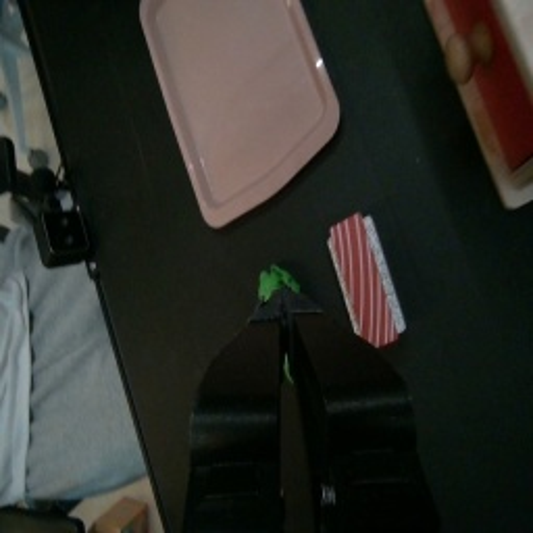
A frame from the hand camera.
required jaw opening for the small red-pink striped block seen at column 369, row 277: 3.6 cm
